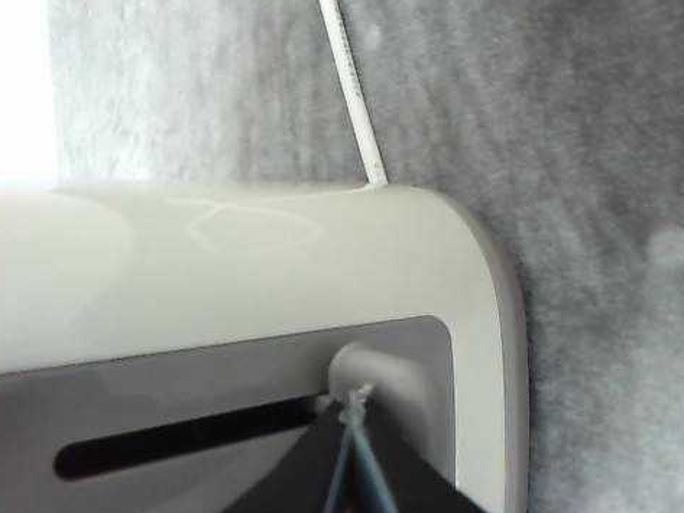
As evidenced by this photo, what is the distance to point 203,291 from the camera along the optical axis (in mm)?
134

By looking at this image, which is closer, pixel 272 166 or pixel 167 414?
pixel 167 414

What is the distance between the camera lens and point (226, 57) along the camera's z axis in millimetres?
380

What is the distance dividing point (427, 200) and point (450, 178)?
0.034 m

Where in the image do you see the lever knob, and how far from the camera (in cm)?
(353,366), 14.7 cm

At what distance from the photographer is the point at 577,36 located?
179 millimetres

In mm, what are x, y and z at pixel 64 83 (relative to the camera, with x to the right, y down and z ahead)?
(-328, -205, 799)

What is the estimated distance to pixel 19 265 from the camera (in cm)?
12.1

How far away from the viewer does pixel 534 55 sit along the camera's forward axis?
0.191 meters

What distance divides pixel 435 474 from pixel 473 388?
7.6 cm

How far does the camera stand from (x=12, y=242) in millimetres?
124

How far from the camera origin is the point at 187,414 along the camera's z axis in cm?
12.7

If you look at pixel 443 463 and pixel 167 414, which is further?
pixel 443 463

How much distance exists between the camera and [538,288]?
0.194m

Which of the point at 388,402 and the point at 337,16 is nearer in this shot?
the point at 388,402

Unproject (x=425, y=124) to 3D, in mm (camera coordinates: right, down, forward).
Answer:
(30, -47, 232)

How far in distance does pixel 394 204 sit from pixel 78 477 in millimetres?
105

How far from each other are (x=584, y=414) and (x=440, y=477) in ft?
0.341
